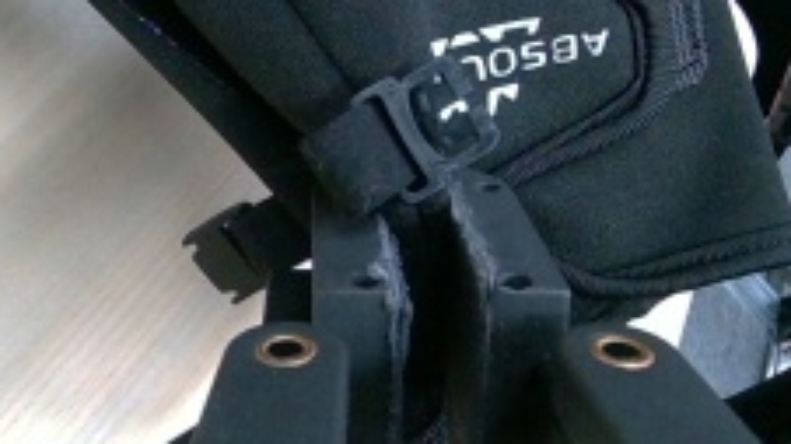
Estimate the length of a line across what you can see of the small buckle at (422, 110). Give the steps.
Actual span ~ 1.3 cm
Opposite edges: (405, 78), (452, 168)
Span in pixels = sqrt((452 - 405)**2 + (168 - 78)**2) = 102 px
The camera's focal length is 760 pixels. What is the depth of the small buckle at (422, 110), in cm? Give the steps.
Distance = focal length * actual span / span in pixels = 760 * 1.3 / 102 = 9.7 cm
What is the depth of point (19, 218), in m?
0.17
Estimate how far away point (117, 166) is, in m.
0.18
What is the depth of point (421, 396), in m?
0.10
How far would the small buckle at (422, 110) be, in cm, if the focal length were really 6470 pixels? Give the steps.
Distance = focal length * actual span / span in pixels = 6470 * 1.3 / 102 = 82.5 cm
